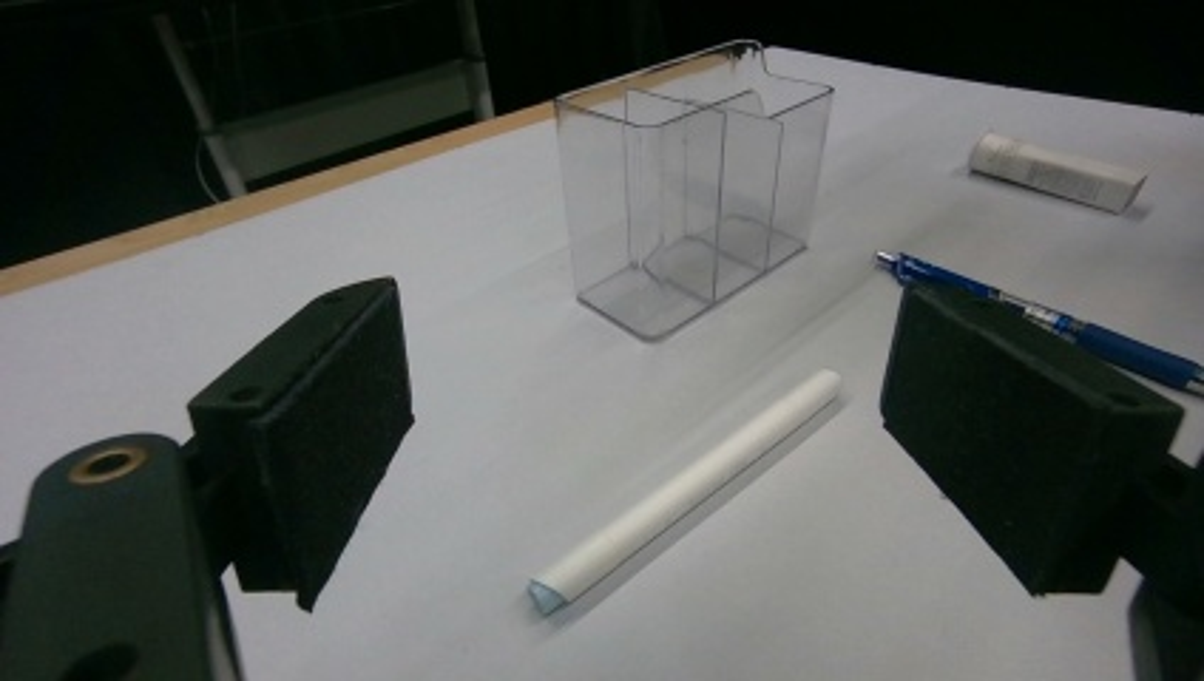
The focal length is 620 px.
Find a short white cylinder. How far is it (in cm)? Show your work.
Pixel: (1057, 171)
Opposite edges: (1049, 194), (1061, 150)
Apparent size = sqrt((1061 - 1049)**2 + (194 - 150)**2) = 46 px
Actual size ~ 2.7 cm
Distance = focal length * actual size / apparent size = 620 * 2.7 / 46 = 36.4 cm
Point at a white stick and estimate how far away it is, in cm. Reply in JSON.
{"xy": [688, 489], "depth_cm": 21.2}
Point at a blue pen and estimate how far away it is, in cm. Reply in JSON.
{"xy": [1125, 353], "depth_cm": 24.9}
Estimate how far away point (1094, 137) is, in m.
0.437
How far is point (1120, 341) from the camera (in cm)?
25.2
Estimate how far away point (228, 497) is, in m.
0.068
